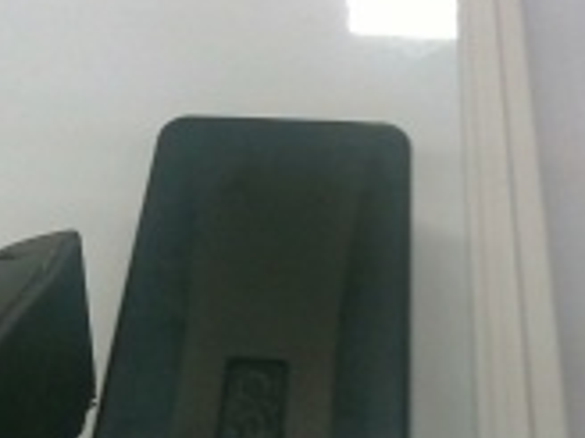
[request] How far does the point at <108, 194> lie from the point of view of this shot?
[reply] approx. 18.3 centimetres
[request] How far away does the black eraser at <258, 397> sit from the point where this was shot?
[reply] approx. 11.9 centimetres
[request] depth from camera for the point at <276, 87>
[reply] approx. 20.2 centimetres
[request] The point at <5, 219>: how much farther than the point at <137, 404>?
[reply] approx. 6.2 centimetres
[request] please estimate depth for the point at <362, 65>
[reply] approx. 20.6 centimetres
